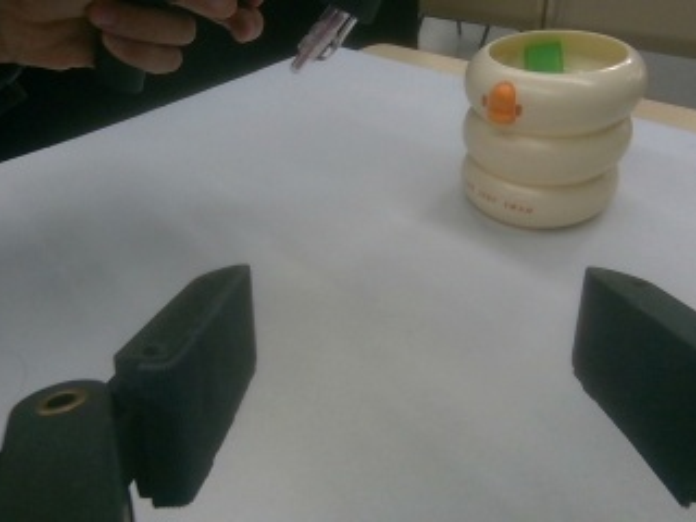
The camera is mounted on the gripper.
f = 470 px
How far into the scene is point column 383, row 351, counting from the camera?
242 millimetres
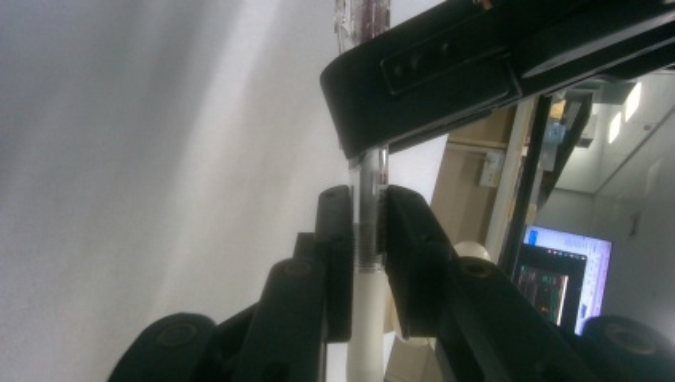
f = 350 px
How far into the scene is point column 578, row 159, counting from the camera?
3318 millimetres
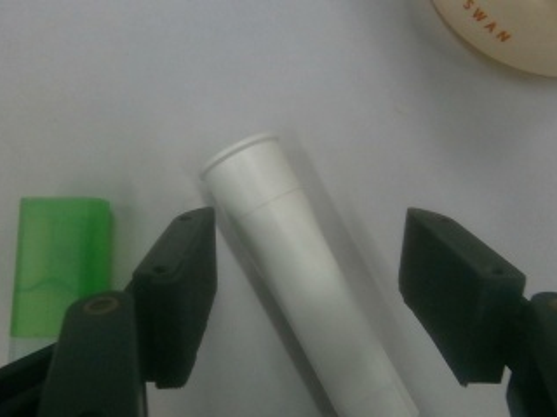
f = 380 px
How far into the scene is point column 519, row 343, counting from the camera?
64 millimetres
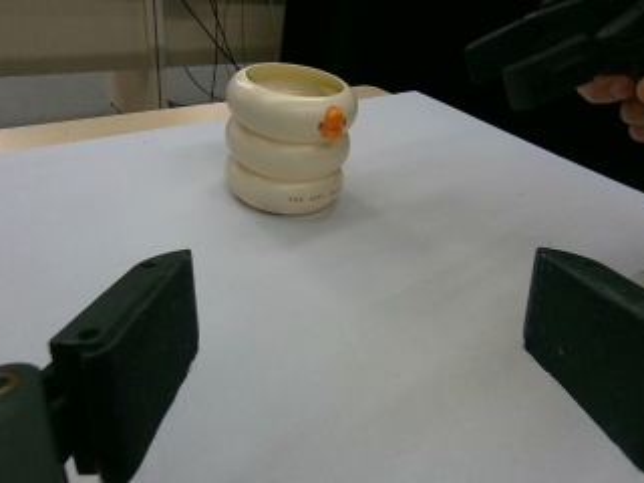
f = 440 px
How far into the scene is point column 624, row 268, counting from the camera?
379 millimetres
